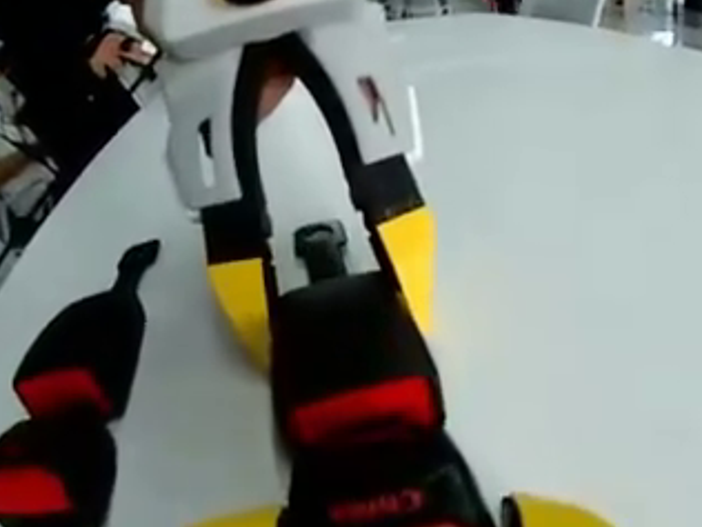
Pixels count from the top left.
Question: Is it point [516, 67] or point [163, 7] that's farther from the camera? Return JSON.
Answer: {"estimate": "point [516, 67]"}

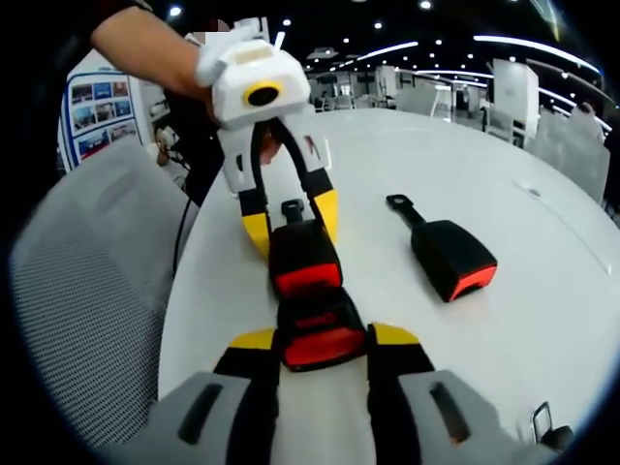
Question: Is it point [413, 286] or point [425, 329] that's farther from the camera? Return JSON.
Answer: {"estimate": "point [413, 286]"}

